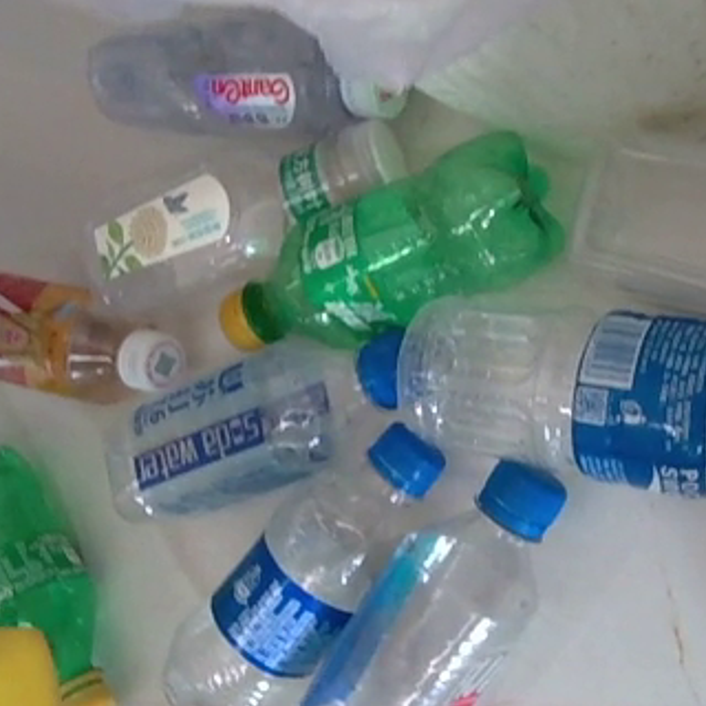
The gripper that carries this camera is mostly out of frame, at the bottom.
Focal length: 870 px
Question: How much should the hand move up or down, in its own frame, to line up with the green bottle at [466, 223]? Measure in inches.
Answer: Down by 1.2 inches

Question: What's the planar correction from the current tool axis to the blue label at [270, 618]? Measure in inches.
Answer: Left by 3.1 inches and down by 7.0 inches

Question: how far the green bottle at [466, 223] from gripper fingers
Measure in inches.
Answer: 10.1 inches

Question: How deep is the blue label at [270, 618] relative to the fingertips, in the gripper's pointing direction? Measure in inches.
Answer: 7.9 inches

